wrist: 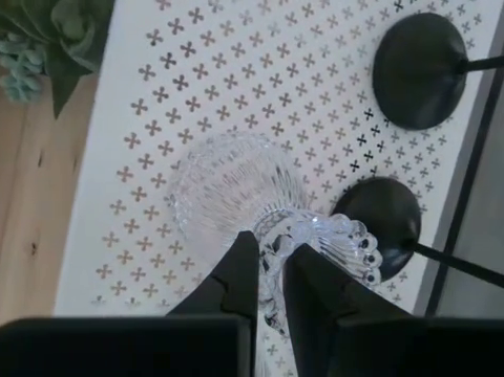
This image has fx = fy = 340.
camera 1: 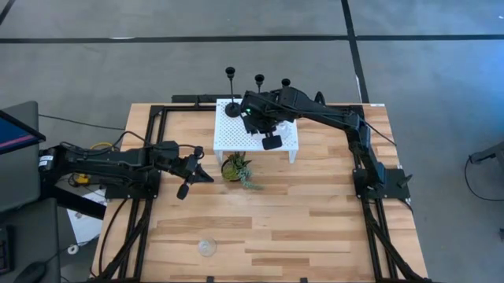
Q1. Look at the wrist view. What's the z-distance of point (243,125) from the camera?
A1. Roughly 17.7 centimeters.

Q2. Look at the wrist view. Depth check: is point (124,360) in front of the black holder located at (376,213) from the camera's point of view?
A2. Yes

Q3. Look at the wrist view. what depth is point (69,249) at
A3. About 15.3 centimeters from the camera.

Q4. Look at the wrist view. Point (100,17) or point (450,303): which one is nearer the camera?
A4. point (100,17)

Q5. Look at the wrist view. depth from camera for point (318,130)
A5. Roughly 19.5 centimeters from the viewpoint.

